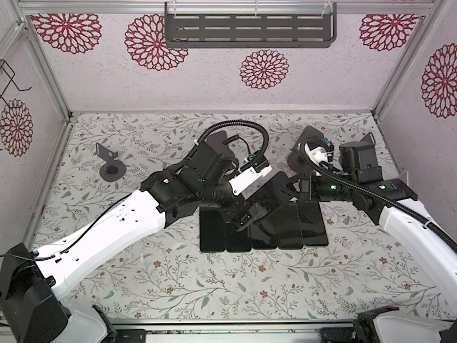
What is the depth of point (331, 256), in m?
0.895
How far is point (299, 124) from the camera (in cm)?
121.3
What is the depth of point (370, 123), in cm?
122.4
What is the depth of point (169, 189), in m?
0.531
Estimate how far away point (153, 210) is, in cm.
49.8
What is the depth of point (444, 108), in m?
0.949
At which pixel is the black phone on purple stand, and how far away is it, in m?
(214, 235), 0.926 m
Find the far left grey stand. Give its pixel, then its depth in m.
(114, 169), 1.064 m
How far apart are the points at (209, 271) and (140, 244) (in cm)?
20.6
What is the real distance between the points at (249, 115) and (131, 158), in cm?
46.2
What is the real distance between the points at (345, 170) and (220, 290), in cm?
43.9
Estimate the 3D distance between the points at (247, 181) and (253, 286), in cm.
35.7
